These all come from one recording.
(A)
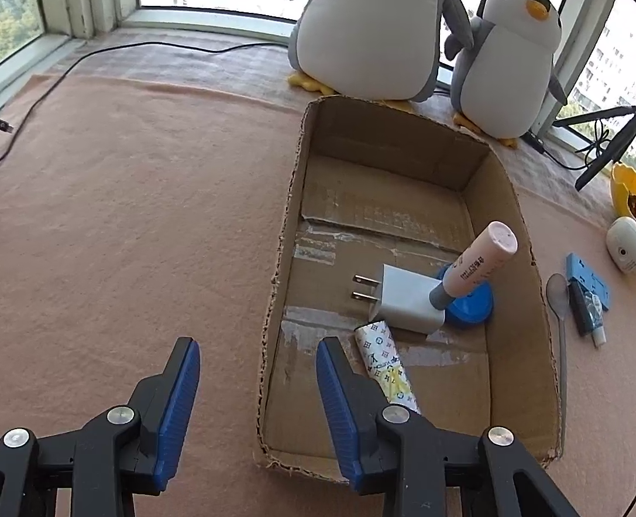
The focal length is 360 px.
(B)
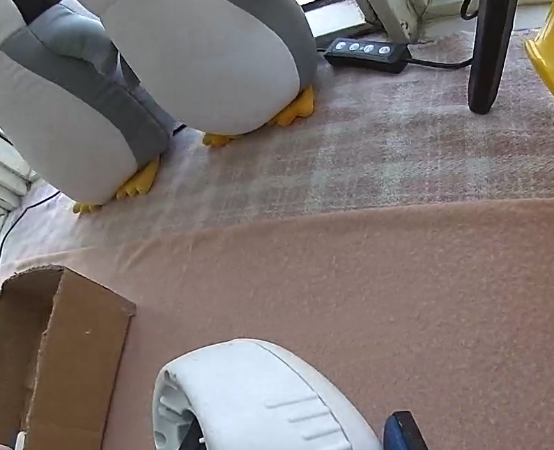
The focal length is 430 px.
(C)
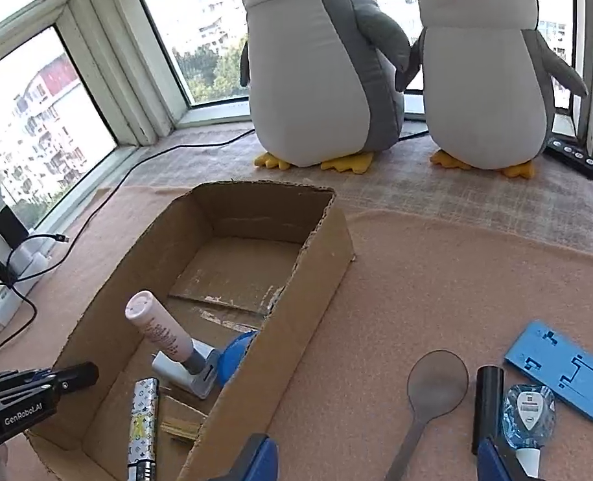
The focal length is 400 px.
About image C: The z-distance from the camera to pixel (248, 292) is 32 cm.
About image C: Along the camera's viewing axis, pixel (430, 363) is 22 cm out.
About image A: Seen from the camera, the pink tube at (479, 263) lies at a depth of 18 cm.
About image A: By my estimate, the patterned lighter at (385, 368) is 20 cm from the camera.
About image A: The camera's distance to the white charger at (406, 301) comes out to 22 cm.
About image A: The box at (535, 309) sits 20 cm from the camera.
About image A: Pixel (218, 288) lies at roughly 23 cm from the camera.
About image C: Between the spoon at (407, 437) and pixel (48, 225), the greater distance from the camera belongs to pixel (48, 225).
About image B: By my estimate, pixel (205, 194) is 32 cm from the camera.
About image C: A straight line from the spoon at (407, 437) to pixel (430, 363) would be 5 cm long.
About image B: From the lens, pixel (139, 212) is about 38 cm away.
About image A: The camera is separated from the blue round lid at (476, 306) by 24 cm.
